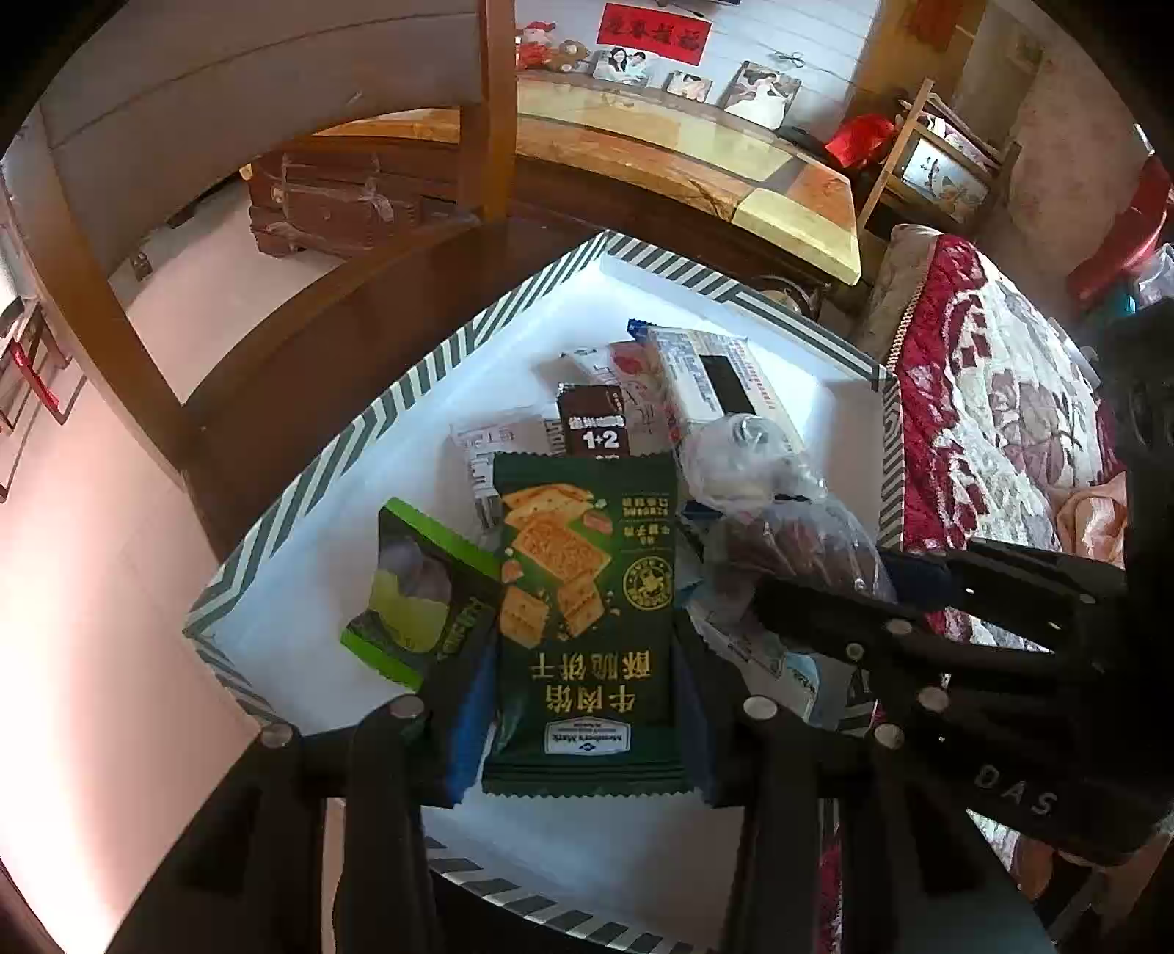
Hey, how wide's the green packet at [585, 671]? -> The green packet at [585, 671]: about 4.3 centimetres.
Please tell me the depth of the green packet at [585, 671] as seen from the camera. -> Close to 10.5 centimetres.
